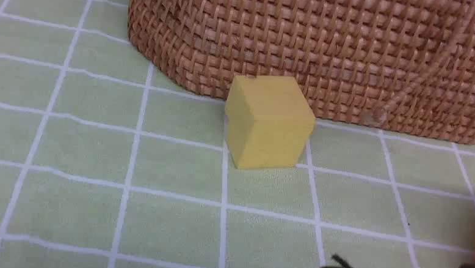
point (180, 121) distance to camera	11.9 in.
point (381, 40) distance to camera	11.4 in.
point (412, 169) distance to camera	13.0 in.
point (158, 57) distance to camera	13.0 in.
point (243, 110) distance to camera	11.0 in.
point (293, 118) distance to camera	10.9 in.
